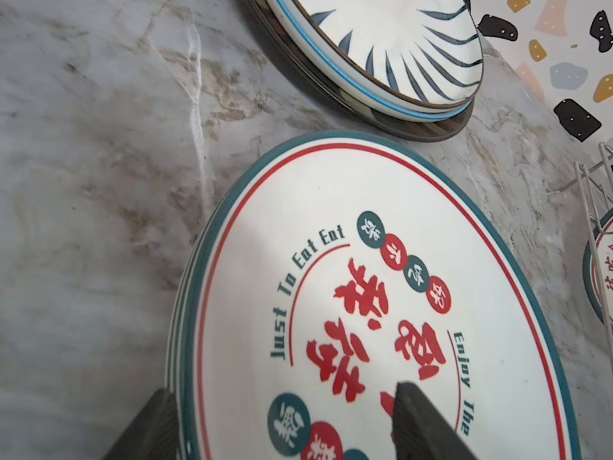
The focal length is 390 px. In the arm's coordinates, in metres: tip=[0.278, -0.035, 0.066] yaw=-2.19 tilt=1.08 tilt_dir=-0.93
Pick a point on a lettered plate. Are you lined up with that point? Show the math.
Lettered plate: pixel (355, 285)
Going straight down, the gripper lands at: (225, 419)
Error right in the image ≈ 0.064 m
Error up in the image ≈ 0.050 m
Image right, in the arm's axes = (cos(yaw), sin(yaw)) = (cos(-2.19), sin(-2.19)) = (-0.580, -0.814)
Image up, in the arm's axes = (-sin(yaw), cos(yaw)) = (0.814, -0.580)
Move = error right × image right + error up × image up = 0.064 × (-0.580, -0.814) + 0.050 × (0.814, -0.580) = (0.004, -0.081) m
New position = tip + move = (0.278, -0.035) + (0.004, -0.081) = (0.282, -0.116) m
Distance to move = √(0.004² + (-0.081)²) = 0.081 m
Lined up (within 0.02 m)? 0.081 ≥ 0.02, so no
